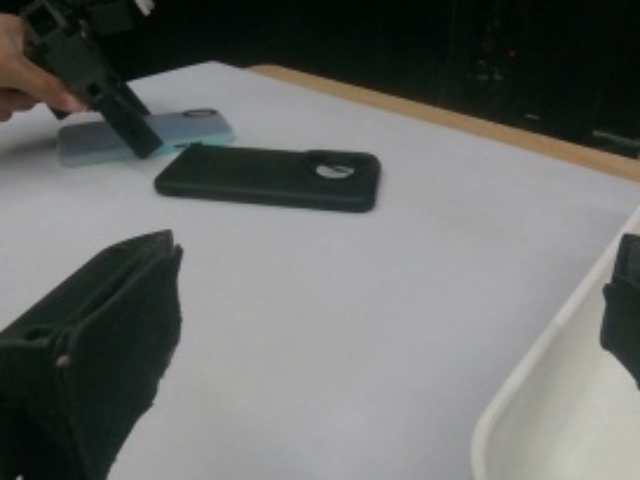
Operator: What's farther from the viewpoint: point (116, 228) or point (402, 460)?
Robot: point (116, 228)
Operator: checking depth order, point (334, 408) or point (380, 8) nearer the camera?
Robot: point (334, 408)
Operator: Kindly provide the distance between point (380, 8) and point (334, 408).
Robot: around 152.1 centimetres
Operator: In this image, is point (80, 317) over 3.8 centimetres away from the camera?
Robot: yes
Operator: Point (359, 328) is how far from the camera?
Robot: around 26.0 centimetres
Operator: What's the spatial distance between point (80, 317) and point (402, 460)?
Robot: around 16.5 centimetres
Operator: Point (15, 244) is how far from the camera?
Robot: around 32.9 centimetres
Operator: Estimate the true distance between point (15, 244) and point (116, 228).
Robot: around 6.0 centimetres
